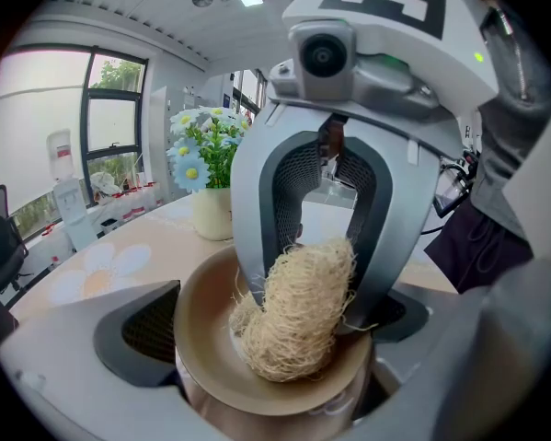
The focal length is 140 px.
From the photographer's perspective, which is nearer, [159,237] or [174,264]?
[174,264]

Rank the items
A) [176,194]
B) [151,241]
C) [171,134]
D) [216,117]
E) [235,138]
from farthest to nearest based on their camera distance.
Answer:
[176,194] → [171,134] → [151,241] → [235,138] → [216,117]

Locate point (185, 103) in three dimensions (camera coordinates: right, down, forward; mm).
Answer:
(-1361, -1743, 1460)

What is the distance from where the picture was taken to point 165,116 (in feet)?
4.15

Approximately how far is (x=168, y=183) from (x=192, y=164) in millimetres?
2214

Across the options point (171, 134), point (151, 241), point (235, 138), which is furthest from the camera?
point (171, 134)

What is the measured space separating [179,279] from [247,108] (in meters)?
5.82

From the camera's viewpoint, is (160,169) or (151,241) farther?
(160,169)

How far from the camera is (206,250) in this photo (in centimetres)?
17.9

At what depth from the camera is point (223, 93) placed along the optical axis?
2.59m

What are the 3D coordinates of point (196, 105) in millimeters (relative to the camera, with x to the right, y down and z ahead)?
(-1297, -1866, 1660)

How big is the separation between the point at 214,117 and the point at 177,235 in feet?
0.61

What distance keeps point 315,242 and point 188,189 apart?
0.625 ft

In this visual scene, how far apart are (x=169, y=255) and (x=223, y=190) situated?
0.12 metres

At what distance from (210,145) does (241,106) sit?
5408 millimetres

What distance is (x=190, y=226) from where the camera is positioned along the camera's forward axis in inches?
8.99

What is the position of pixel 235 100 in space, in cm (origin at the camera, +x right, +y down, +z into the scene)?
(-129.4, -387.5, 352.6)

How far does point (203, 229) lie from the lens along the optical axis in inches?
7.60

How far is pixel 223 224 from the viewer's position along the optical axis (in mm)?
193

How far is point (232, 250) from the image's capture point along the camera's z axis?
117 mm

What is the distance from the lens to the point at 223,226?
0.633 ft

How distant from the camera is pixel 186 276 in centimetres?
13.7

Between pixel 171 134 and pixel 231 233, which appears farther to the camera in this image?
pixel 171 134
